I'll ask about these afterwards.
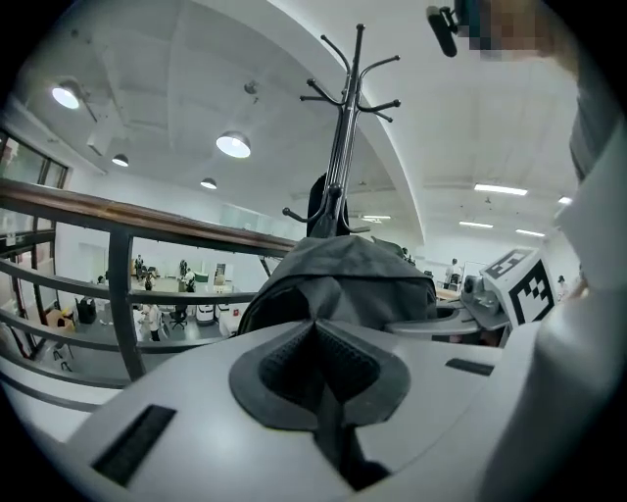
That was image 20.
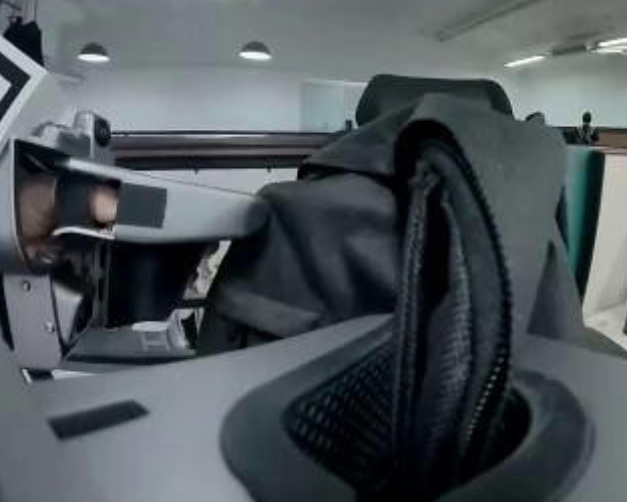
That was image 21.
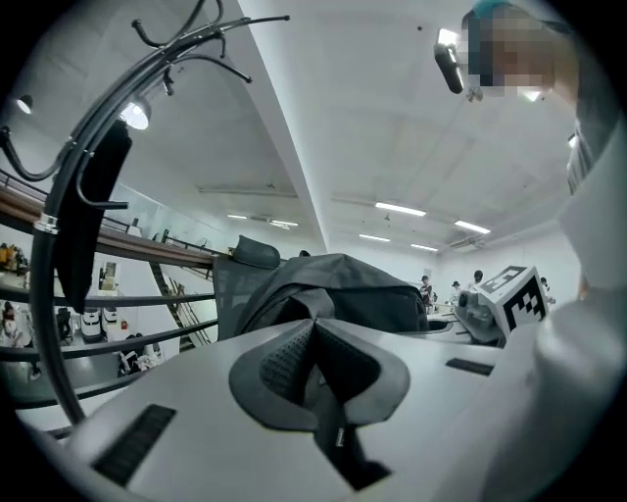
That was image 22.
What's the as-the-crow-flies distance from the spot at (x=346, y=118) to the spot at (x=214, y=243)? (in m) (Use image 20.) 0.497 m
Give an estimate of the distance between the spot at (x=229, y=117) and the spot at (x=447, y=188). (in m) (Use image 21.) 5.822 m
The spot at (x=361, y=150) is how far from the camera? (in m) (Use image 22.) 2.564 m
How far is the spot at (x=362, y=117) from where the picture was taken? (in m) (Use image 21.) 0.614 m
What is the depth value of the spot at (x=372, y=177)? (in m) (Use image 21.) 0.142 m
